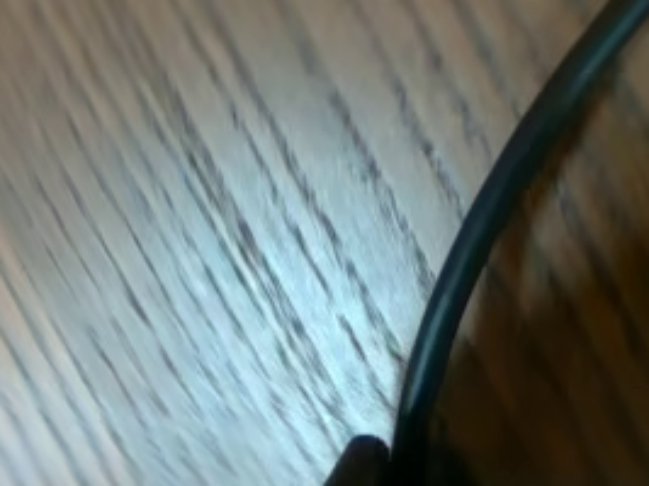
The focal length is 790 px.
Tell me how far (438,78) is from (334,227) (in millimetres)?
23

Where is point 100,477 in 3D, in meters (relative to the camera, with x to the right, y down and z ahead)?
(-0.033, 0.035, 0.126)

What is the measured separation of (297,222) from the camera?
0.324 ft

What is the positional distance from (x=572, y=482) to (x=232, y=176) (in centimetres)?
5.7

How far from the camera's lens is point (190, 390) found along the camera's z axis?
0.114m

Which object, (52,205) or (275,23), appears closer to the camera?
(275,23)

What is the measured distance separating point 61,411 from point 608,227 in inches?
3.35

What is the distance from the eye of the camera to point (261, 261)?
10.3cm

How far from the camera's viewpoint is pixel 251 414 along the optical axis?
11.1 centimetres

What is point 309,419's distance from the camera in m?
0.108

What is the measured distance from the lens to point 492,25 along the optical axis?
0.082 m

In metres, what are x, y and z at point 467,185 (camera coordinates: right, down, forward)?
(0.017, -0.007, 0.089)

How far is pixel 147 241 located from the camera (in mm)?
108

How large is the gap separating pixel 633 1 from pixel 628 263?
0.094ft

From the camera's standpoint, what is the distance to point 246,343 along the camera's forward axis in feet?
0.353

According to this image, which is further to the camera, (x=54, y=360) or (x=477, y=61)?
(x=54, y=360)

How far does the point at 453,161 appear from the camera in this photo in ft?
0.292

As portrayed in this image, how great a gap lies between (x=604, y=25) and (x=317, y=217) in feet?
0.133

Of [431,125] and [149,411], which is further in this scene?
[149,411]

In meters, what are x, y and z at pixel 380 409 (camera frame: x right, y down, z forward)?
(0.008, 0.021, 0.103)
